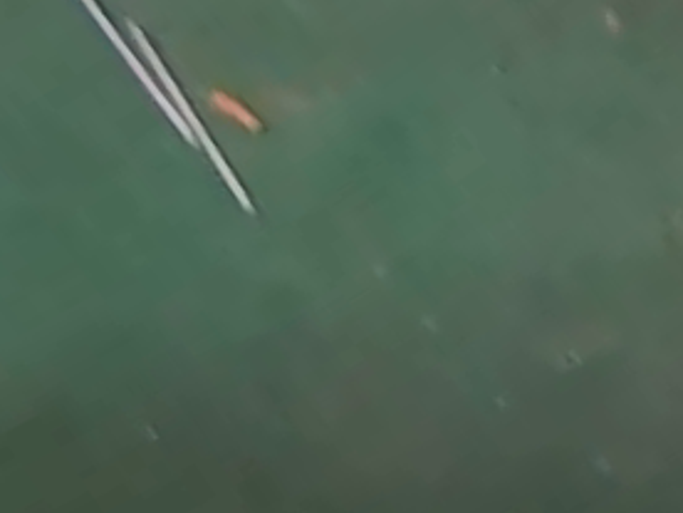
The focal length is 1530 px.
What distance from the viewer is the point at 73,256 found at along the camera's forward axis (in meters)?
0.737

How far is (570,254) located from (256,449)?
0.179 m

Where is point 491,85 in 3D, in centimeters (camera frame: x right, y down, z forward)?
(7.6, -8.7, 77.5)

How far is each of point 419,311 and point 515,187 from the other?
8.2cm

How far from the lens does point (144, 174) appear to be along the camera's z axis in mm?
749

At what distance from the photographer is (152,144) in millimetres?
752

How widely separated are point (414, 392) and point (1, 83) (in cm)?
25.4

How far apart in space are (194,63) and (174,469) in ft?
0.663

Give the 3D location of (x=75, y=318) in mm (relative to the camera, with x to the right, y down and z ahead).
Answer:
(-126, 29, 727)

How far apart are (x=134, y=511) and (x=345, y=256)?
15.5cm

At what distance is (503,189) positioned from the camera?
76.1 centimetres

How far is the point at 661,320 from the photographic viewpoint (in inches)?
28.78

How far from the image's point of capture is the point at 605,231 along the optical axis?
752mm

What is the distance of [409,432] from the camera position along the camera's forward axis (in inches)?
28.25

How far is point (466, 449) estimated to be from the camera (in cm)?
71.5

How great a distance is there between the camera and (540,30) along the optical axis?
2.573 ft

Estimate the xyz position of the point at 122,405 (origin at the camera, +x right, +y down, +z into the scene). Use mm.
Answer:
(-102, 69, 718)

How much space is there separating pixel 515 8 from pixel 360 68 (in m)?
0.088
